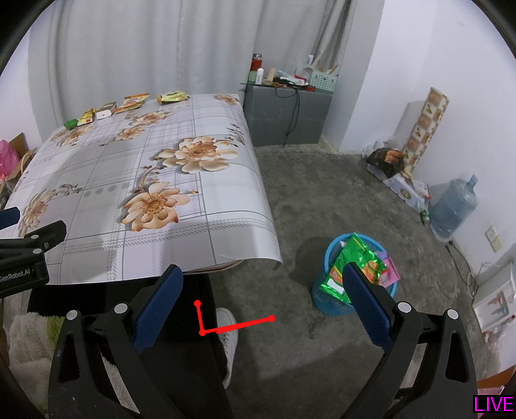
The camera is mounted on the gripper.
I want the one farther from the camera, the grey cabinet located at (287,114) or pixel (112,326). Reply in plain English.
Of the grey cabinet located at (287,114) and pixel (112,326), the camera is farther from the grey cabinet located at (287,114).

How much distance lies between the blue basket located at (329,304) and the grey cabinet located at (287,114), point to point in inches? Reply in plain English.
The distance of the blue basket located at (329,304) from the grey cabinet located at (287,114) is about 40.8 inches.

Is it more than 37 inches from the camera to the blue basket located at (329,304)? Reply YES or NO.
NO

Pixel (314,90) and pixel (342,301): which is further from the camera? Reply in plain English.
Checking pixel (314,90) against pixel (342,301), the farther from the camera turns out to be pixel (314,90).

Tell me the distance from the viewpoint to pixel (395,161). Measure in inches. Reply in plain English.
Pixel (395,161) sits 42.2 inches from the camera.

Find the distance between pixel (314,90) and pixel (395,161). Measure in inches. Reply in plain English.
Measured point to point, pixel (314,90) and pixel (395,161) are 27.4 inches apart.

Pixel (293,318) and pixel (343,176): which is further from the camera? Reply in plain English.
Of pixel (293,318) and pixel (343,176), the one sitting further away is pixel (343,176).

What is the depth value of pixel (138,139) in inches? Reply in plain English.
Pixel (138,139) lies at roughly 9.9 inches from the camera.

